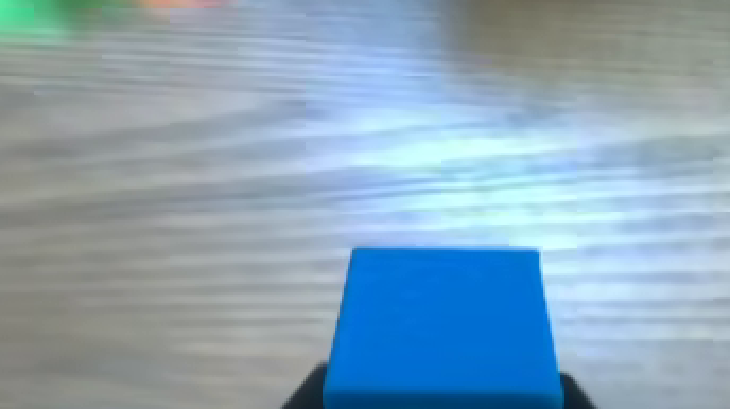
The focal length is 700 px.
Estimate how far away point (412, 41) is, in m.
0.192
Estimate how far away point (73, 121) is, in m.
0.215
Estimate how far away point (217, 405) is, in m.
0.258
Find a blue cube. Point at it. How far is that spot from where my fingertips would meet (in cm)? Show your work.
Where the fingertips would meet: pixel (445, 399), depth ≈ 9.8 cm
Blue cube: pixel (444, 395), depth ≈ 7.7 cm
Forward = object depth - fingertip depth = 7.7 - 9.8 = -2.1 cm
Right of the fingertips ≈ 0.0 cm
Down from the fingertips ≈ -0.7 cm
Distance = √(forward² + right² + down²) = √((-2.1)² + 0.0² + (-0.7)²) = 2.2 cm
